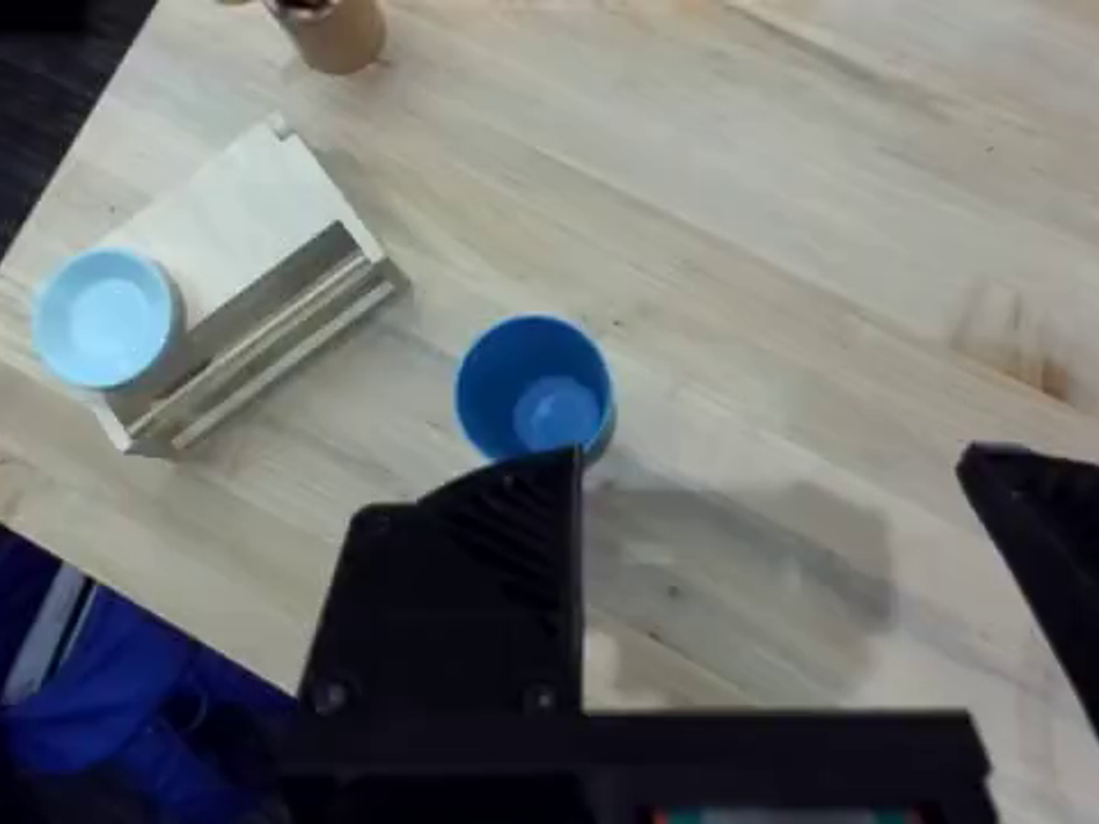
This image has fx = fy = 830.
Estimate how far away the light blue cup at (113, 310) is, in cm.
44.9
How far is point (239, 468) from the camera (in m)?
0.513
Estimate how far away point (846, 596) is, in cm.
47.4
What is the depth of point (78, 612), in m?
1.089
